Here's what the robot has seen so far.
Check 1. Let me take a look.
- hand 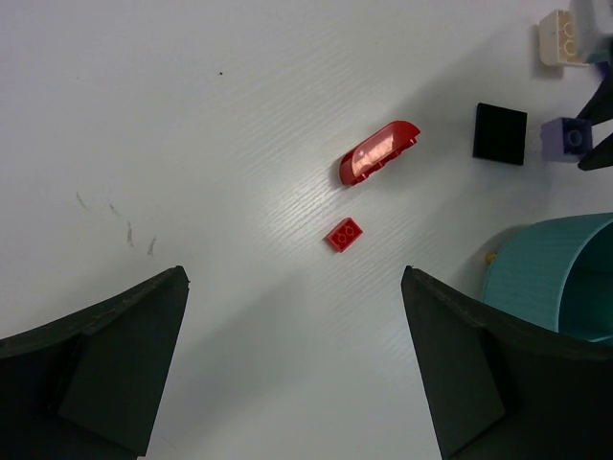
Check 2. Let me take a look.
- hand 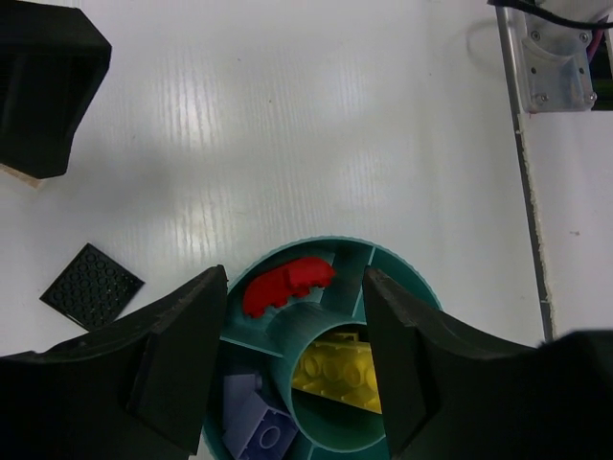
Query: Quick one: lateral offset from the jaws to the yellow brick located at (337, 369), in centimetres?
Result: 2.2 cm to the right, roughly.
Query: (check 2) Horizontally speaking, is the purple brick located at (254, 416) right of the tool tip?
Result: No
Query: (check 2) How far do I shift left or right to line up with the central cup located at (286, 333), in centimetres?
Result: Estimate: 0.6 cm to the left.
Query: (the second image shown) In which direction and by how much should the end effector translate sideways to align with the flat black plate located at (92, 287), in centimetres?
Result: That's 14.4 cm to the left.
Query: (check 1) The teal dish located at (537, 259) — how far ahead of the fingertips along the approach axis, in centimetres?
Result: Roughly 6.5 cm.
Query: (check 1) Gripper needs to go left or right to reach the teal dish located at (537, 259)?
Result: I'm going with right.
